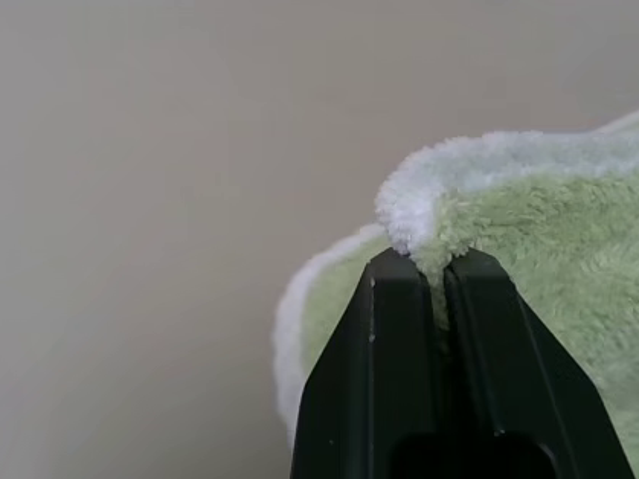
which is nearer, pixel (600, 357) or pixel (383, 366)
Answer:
pixel (383, 366)
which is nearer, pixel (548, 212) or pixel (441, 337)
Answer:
pixel (441, 337)
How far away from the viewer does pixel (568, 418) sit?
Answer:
0.06 m
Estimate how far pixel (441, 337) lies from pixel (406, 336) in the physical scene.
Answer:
0.01 m
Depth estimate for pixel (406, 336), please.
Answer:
0.07 m
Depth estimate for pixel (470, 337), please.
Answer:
0.07 m
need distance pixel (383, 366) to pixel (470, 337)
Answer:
0.01 m
